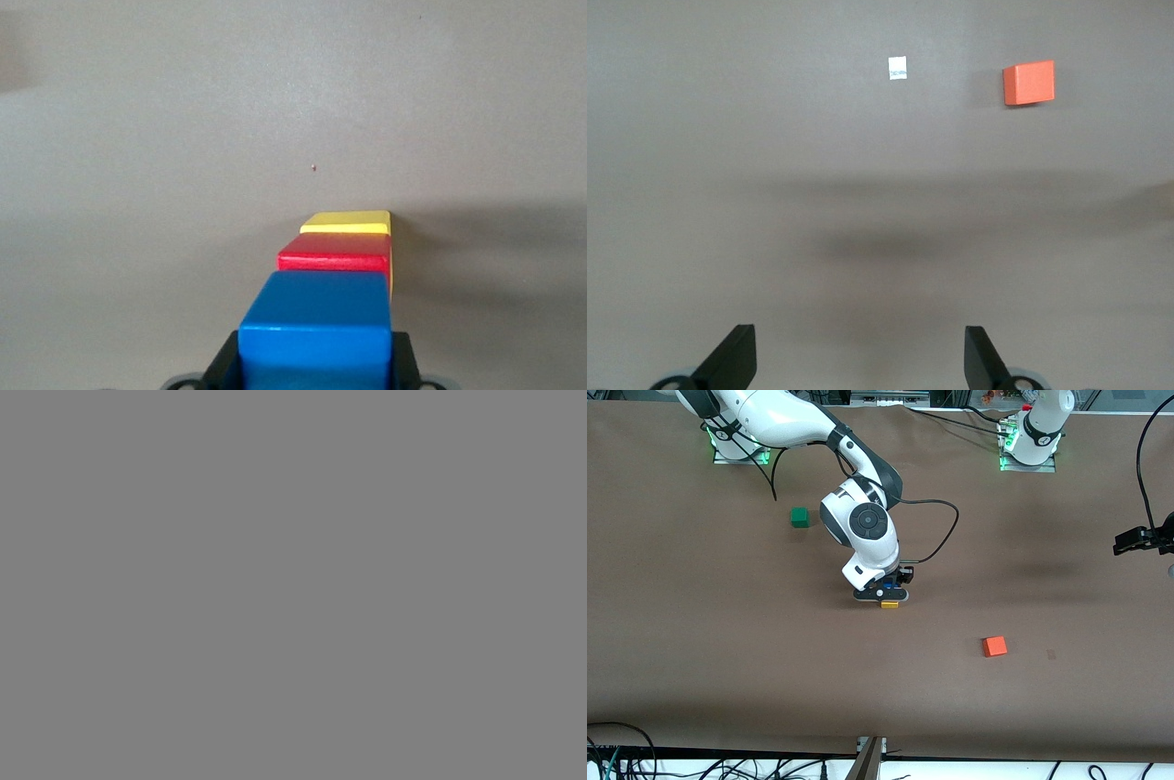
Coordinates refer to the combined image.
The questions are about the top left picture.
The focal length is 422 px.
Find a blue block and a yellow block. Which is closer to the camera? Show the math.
Blue block: at (316, 359), depth ≈ 12.8 cm
Yellow block: at (344, 222), depth ≈ 24.1 cm
Depths: 12.8 < 24.1
Closer to the camera: blue block
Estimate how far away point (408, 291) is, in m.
0.280
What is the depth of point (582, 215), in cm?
26.0
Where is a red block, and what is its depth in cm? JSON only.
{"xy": [334, 256], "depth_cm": 17.4}
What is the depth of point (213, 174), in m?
0.284
